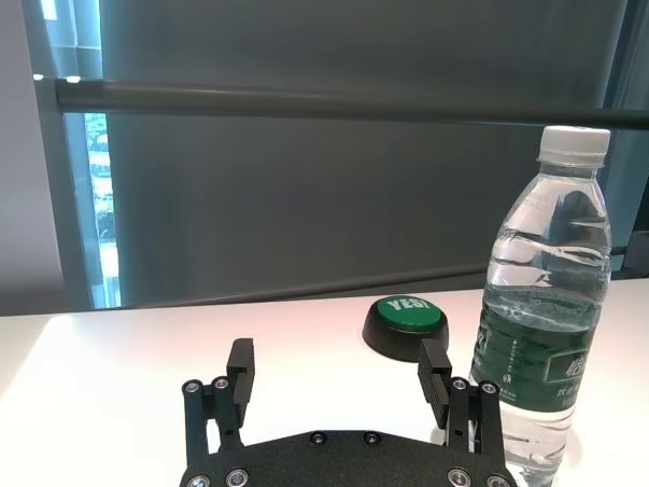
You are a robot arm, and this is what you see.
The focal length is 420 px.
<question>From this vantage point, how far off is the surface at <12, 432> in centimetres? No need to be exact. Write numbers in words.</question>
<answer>twenty-nine centimetres</answer>
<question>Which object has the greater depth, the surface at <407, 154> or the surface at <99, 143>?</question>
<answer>the surface at <407, 154></answer>
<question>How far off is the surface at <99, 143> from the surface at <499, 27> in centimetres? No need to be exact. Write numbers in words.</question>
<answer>ninety-seven centimetres</answer>
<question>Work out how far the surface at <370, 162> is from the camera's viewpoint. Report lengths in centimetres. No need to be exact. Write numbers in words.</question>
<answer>one hundred two centimetres</answer>
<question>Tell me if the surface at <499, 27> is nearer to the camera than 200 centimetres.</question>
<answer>yes</answer>
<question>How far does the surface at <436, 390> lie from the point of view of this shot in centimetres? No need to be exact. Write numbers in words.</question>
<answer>fifteen centimetres</answer>
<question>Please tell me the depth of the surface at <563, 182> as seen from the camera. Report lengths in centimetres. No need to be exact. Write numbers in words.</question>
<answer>twenty-two centimetres</answer>
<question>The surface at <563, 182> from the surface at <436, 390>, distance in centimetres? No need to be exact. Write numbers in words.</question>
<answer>fourteen centimetres</answer>
